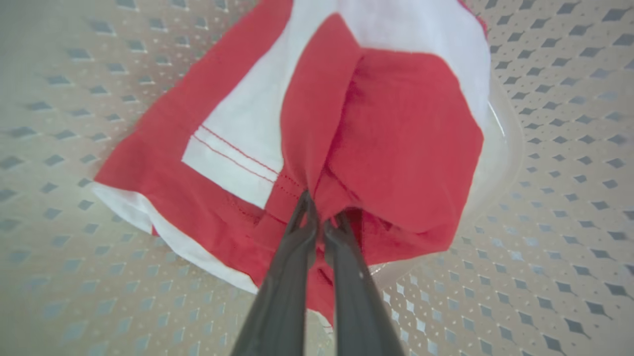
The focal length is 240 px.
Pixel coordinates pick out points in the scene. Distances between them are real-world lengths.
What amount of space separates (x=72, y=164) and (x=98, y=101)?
0.04 m

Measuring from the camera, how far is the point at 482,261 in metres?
0.15

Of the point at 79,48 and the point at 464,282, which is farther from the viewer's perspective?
the point at 464,282

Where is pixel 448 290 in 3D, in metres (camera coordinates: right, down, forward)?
(0.085, 0.066, 0.155)

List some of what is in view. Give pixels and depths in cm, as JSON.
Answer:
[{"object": "basket", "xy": [569, 173], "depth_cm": 13.7}]

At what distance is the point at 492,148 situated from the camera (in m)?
0.18

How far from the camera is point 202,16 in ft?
0.38

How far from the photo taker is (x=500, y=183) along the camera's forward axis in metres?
0.18

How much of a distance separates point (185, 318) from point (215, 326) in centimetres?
2.3

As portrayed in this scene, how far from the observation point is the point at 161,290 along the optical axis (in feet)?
0.52

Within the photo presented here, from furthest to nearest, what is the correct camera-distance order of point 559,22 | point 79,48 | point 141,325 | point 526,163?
point 526,163 > point 141,325 > point 559,22 > point 79,48

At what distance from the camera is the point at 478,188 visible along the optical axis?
18.6 centimetres

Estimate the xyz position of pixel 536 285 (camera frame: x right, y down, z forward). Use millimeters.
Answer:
(115, 51, 122)

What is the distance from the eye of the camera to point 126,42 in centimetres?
10.1

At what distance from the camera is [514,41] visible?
5.42 inches

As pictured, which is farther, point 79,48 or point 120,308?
point 120,308

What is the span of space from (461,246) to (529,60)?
12.5cm

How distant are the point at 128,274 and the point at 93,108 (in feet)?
0.32
